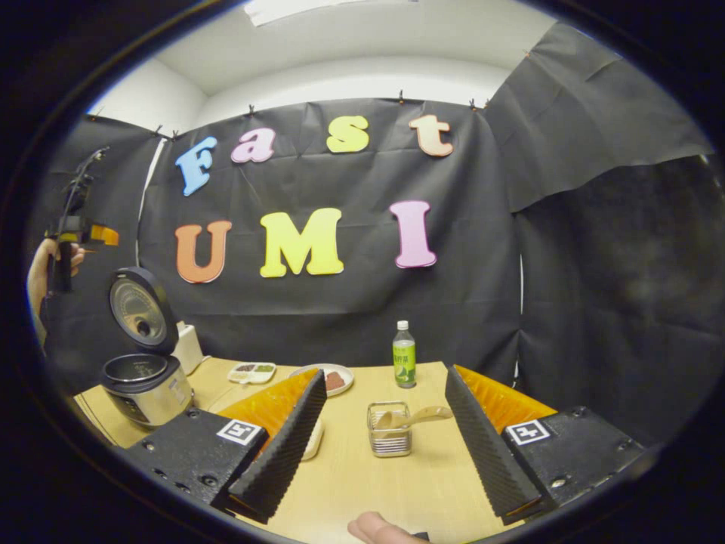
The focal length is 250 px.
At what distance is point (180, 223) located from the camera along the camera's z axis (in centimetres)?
90.2

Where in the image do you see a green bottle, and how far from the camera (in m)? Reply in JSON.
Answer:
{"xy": [404, 365], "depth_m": 0.601}

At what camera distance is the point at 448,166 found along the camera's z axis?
91.4 centimetres

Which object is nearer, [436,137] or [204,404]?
[204,404]

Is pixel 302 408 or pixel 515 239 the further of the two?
pixel 515 239

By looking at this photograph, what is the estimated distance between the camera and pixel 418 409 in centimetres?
47.4

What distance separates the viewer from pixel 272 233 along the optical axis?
94.9 cm

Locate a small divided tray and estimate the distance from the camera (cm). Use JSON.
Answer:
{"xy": [251, 372], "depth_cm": 69.8}

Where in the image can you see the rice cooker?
[146,381]

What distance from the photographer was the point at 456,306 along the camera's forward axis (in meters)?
0.909

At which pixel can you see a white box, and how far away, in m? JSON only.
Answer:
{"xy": [187, 347], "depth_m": 0.664}

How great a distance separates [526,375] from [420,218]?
0.900 metres

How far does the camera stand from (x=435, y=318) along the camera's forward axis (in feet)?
3.006

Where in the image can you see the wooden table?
(368, 483)

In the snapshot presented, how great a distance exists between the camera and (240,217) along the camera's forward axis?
3.092ft

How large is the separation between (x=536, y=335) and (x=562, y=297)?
23.2cm

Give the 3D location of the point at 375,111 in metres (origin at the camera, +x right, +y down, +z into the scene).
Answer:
(0.045, -0.903, 0.950)

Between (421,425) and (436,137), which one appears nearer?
(421,425)

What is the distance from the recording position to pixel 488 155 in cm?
88.7

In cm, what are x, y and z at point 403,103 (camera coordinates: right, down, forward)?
(18.9, -99.1, 95.3)

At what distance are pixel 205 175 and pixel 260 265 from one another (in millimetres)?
626

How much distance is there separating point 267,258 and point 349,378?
0.618 m

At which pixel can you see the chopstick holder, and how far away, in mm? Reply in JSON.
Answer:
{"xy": [387, 431], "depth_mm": 317}
